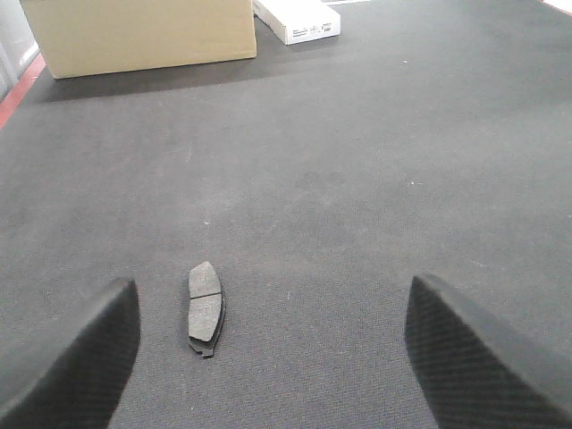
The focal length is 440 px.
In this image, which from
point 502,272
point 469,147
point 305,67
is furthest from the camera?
point 305,67

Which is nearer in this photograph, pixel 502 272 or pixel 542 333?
pixel 542 333

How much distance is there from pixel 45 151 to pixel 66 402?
0.754m

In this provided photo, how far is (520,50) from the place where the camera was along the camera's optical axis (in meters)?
0.902

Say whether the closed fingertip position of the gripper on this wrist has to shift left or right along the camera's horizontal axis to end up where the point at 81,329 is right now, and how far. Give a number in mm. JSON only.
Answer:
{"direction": "left", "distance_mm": 39}

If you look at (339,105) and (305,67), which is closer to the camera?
(339,105)

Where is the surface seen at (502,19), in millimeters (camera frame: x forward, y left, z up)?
(1053, -537, 417)

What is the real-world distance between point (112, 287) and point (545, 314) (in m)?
0.435

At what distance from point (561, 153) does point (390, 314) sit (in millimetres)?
379

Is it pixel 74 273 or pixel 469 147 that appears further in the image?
pixel 469 147

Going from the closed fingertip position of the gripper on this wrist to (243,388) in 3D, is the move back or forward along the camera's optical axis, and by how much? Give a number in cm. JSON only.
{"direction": "forward", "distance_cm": 26.6}

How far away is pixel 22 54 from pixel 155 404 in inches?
40.19

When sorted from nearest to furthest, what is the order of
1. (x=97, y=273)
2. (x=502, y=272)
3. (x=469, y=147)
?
(x=502, y=272) → (x=97, y=273) → (x=469, y=147)

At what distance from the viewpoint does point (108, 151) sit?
2.386 ft

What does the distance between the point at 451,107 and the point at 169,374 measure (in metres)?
0.602

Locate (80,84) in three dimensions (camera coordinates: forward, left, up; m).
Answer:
(0.955, 0.418, 0.238)

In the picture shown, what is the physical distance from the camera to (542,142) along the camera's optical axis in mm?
639

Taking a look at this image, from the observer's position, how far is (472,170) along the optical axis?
23.68 inches

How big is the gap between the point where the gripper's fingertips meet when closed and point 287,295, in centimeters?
34.9

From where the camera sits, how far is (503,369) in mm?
77

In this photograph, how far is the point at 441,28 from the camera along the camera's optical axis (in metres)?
1.038

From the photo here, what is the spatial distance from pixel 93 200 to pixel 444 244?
463mm

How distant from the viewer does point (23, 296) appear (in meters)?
0.492

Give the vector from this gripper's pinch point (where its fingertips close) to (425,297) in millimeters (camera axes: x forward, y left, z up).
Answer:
(-13, -36, 5)

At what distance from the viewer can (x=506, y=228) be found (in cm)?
50.9

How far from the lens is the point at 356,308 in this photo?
440 millimetres

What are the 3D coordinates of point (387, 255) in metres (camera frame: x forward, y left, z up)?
(0.493, -0.124, -0.067)
